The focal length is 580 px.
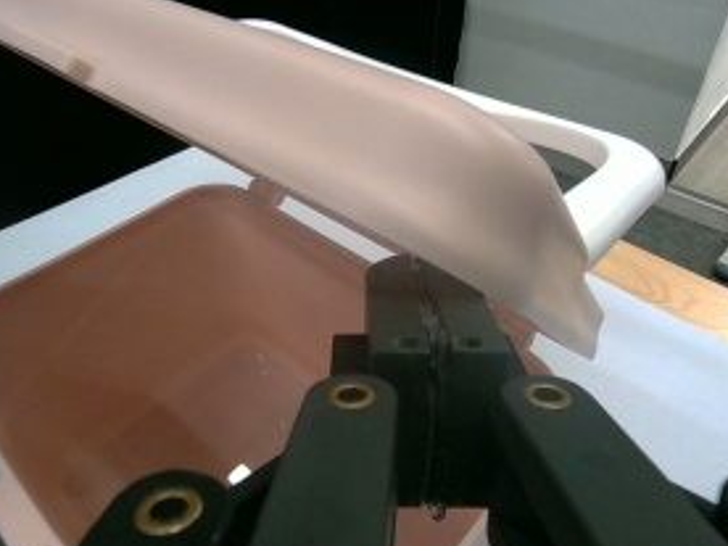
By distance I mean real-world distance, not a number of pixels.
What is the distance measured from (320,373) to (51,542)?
0.195 meters

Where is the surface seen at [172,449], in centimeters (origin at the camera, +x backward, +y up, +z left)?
(-33.0, -10.2, 11.0)

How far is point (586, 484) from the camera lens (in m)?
0.055

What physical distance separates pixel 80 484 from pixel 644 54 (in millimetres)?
1652

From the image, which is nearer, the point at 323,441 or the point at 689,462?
the point at 323,441

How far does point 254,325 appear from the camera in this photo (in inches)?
14.75

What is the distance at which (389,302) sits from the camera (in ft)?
0.316

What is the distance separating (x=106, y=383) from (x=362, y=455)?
29.6cm

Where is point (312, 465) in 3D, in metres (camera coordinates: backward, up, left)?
(-0.060, -0.020, 0.005)

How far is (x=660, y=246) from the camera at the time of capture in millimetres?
1437

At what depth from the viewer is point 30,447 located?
0.948 feet

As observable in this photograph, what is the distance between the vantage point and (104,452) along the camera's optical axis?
0.328 meters

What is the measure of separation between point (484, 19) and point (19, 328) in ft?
5.852

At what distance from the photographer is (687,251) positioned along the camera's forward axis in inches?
56.06

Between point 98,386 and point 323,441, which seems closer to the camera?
point 323,441

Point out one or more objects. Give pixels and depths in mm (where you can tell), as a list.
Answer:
- open box [164, 336]: 335 mm
- tilted lid [312, 112]

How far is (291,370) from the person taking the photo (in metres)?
0.368
